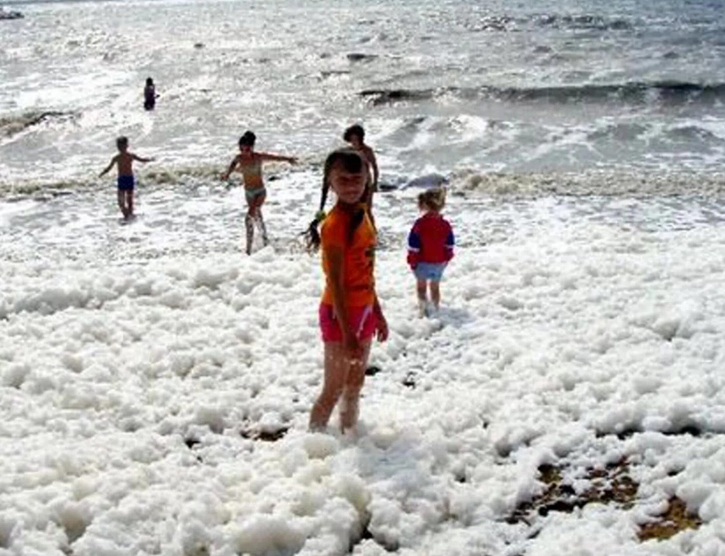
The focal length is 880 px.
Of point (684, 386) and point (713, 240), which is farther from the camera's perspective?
point (713, 240)

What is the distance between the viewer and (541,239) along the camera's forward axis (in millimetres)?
12150

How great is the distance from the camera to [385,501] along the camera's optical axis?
5.15 meters

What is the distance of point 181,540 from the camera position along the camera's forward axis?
4899mm

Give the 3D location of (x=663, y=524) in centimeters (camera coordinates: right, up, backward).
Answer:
(164, -134, -483)

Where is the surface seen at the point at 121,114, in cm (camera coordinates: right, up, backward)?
(-959, 652, -3479)

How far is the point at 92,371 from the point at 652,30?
77.4 metres

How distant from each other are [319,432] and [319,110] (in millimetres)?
30742

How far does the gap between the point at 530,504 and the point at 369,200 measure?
17.6ft

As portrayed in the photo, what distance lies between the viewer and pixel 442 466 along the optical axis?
5.64 metres

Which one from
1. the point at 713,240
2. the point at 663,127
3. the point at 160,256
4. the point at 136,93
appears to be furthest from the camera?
the point at 136,93

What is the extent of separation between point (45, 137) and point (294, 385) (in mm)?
25520

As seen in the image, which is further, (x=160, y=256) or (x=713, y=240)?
(x=160, y=256)

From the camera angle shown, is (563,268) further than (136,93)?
No

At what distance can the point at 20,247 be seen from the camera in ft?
52.2

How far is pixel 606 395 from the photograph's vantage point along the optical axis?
640cm

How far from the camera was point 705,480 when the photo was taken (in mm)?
5037

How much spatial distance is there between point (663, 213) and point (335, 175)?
13380 millimetres

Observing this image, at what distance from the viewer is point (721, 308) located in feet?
25.3

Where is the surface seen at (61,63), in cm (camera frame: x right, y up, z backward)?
(-2083, 1488, -6046)

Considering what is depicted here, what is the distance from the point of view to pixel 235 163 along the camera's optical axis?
14.2m

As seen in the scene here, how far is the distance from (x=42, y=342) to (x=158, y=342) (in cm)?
101

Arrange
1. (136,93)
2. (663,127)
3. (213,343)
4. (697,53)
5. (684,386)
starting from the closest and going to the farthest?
1. (684,386)
2. (213,343)
3. (663,127)
4. (136,93)
5. (697,53)
